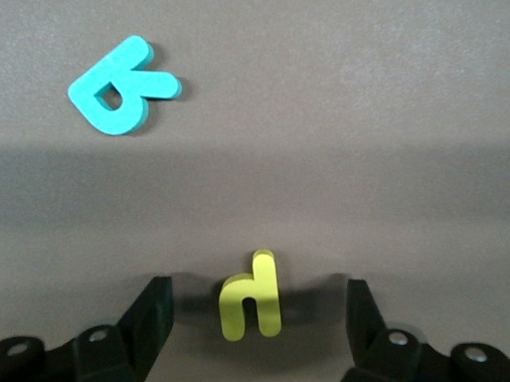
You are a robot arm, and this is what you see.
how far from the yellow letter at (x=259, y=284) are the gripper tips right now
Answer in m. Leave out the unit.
0.020
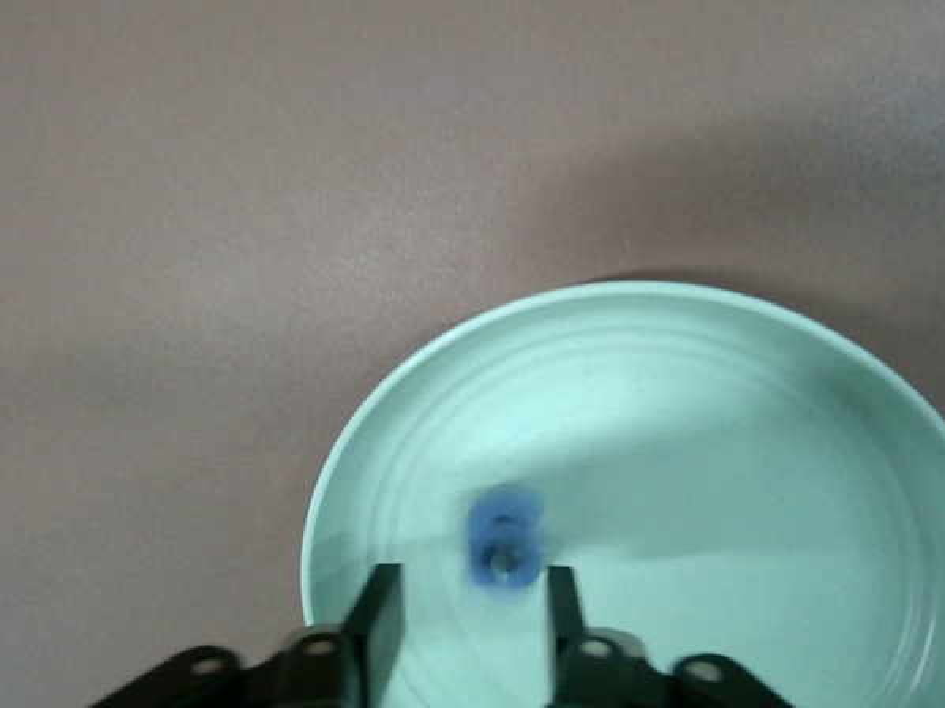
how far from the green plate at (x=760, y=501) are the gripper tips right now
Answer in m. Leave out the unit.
0.092
